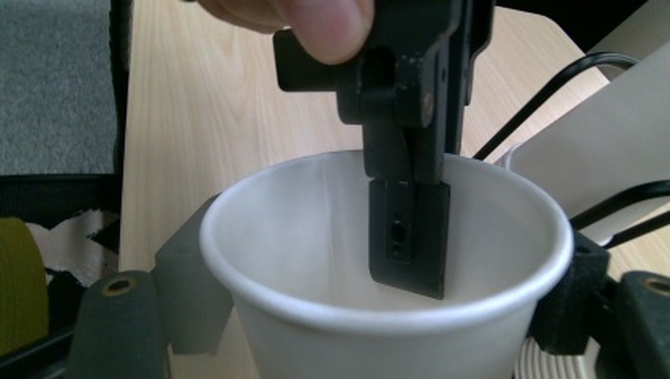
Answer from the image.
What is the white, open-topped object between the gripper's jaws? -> It is a white cup.
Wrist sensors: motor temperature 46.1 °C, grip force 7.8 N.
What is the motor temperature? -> 46.1 °C
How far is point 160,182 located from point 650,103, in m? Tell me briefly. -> The 3D distance between point 160,182 and point 650,103 comes to 0.247 metres.
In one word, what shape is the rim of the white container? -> Round
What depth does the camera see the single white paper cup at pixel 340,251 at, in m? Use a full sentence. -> The scene depth at the single white paper cup at pixel 340,251 is 0.099 metres.
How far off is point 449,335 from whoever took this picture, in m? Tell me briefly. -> Point 449,335 sits 0.047 metres from the camera.
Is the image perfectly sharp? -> No, the image looks somewhat soft and grainy.
